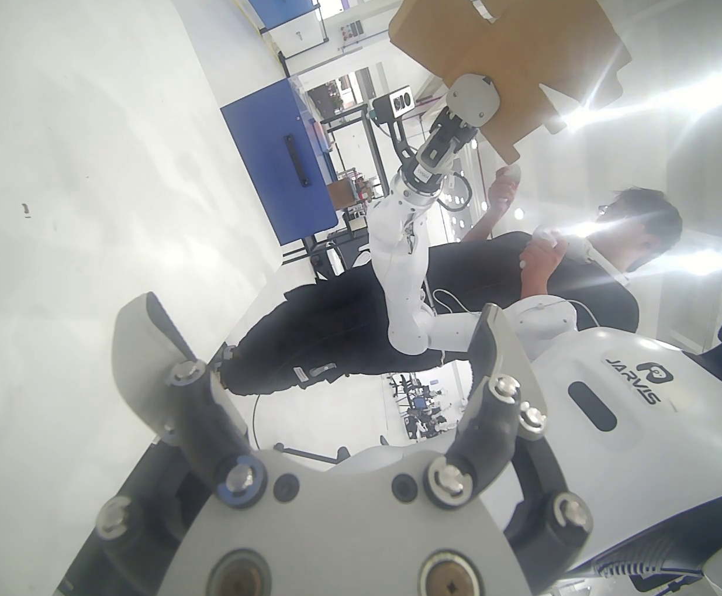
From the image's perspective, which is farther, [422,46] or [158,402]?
[422,46]

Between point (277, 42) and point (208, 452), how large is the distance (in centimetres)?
666.5

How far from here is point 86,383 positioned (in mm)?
197

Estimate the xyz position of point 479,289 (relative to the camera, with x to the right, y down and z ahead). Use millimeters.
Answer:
(332, -23, 796)

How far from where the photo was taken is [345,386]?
11.390ft

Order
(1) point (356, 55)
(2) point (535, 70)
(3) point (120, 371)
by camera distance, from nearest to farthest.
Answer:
(3) point (120, 371)
(2) point (535, 70)
(1) point (356, 55)

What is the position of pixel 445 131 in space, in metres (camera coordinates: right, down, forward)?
(0.107, -0.210, 0.348)

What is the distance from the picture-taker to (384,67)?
583.5 centimetres

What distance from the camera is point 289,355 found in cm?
89.7

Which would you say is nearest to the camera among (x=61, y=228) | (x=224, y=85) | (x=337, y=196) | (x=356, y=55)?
(x=61, y=228)

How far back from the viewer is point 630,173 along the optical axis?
402.3 centimetres

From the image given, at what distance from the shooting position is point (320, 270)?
354.6 centimetres

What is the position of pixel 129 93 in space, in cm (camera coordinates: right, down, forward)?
(-29.9, -26.5, 32.2)

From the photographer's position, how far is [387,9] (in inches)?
181.20

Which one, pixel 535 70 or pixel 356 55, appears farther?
pixel 356 55

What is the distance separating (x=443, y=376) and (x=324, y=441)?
3976 millimetres

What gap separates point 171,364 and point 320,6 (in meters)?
6.307

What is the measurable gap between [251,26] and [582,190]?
5958 millimetres

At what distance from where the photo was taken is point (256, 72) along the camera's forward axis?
11.404 feet

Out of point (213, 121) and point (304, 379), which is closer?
point (213, 121)

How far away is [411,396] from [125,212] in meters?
6.030

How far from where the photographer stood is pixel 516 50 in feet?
0.902

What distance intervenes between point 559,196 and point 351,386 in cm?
504.5
